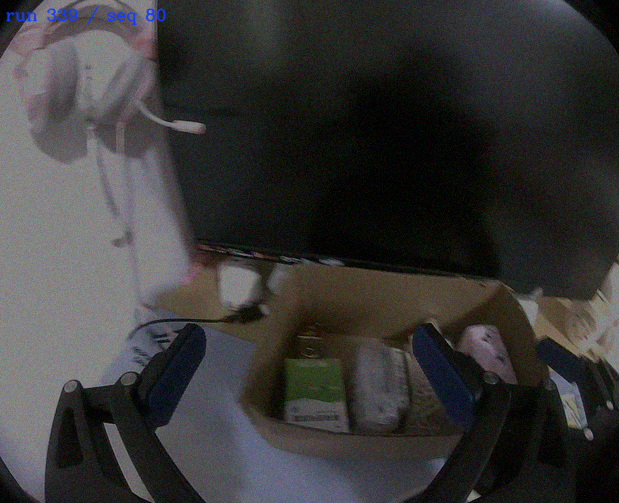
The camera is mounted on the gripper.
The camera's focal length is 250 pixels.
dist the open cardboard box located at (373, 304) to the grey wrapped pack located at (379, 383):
3.5 inches.
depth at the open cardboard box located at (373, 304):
9.7 inches.
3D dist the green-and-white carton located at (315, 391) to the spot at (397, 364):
3.1 inches.
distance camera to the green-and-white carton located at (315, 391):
6.8 inches.
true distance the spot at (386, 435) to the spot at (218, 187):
9.6 inches.
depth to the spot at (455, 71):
4.5 inches.
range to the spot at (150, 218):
12.9 inches.
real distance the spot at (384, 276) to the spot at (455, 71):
7.5 inches.
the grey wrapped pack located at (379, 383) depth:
7.0 inches.
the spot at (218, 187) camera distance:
9.0 inches.
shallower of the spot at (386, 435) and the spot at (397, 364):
The spot at (386, 435).
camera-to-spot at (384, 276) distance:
8.8 inches.
